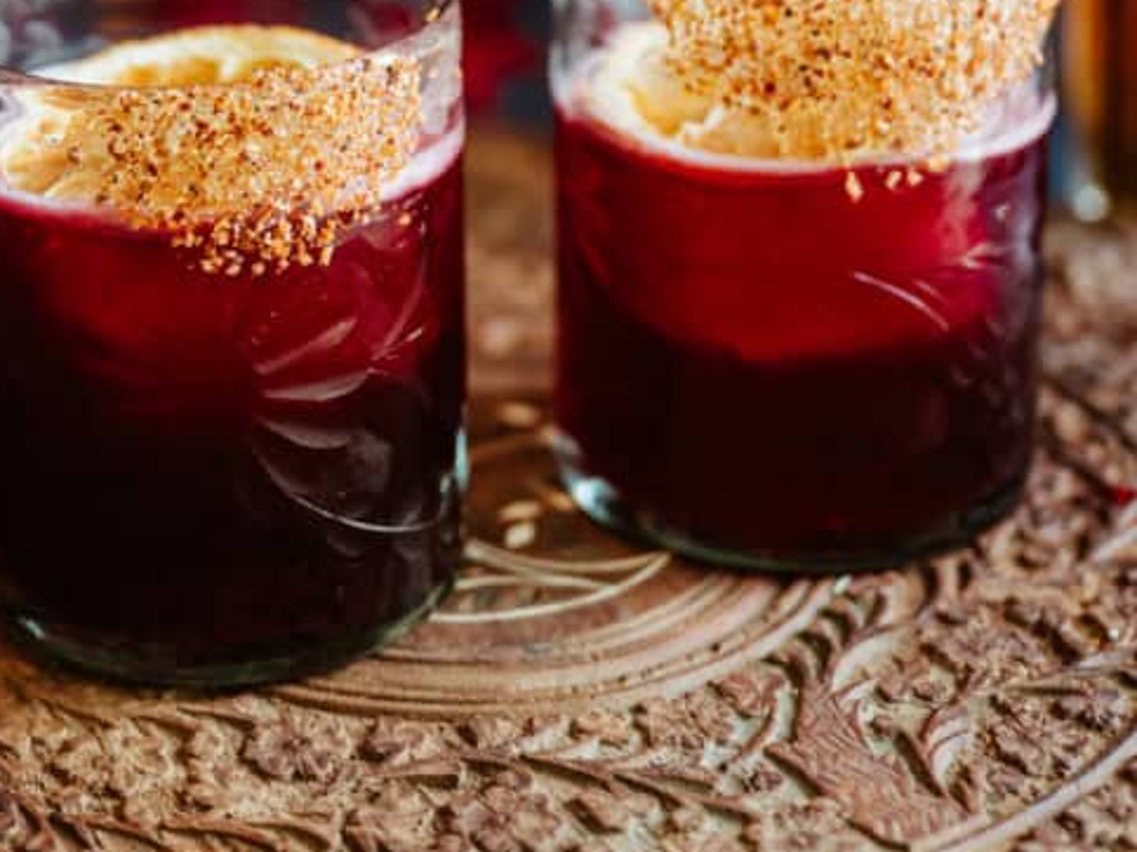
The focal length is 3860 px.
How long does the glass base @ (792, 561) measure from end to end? It measures roughly 6.9 cm.
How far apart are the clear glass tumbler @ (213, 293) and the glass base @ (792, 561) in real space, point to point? It comes to 10.8 cm.
